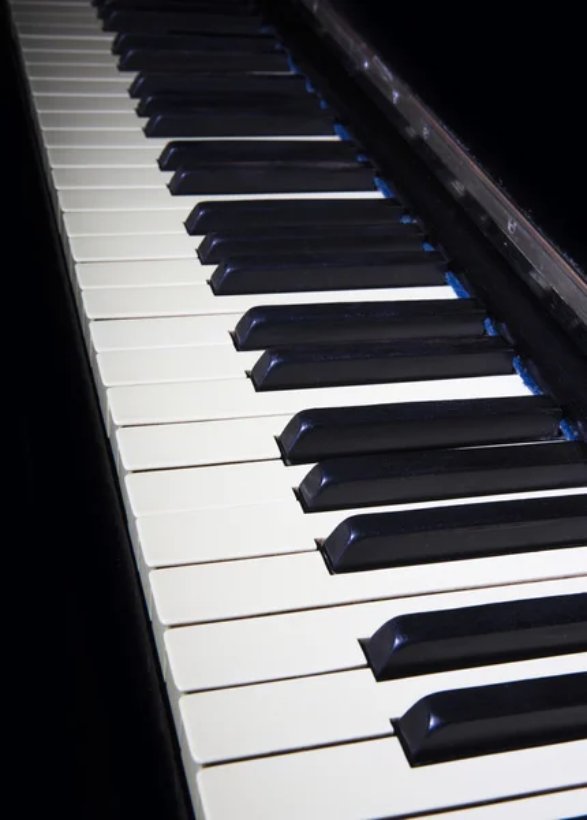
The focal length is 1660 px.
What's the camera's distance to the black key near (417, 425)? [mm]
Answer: Roughly 544mm.
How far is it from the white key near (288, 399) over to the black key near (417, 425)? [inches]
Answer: Roughly 2in.
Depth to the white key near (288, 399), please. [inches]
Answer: Roughly 22in.
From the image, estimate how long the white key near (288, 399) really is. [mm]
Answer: Roughly 138mm.
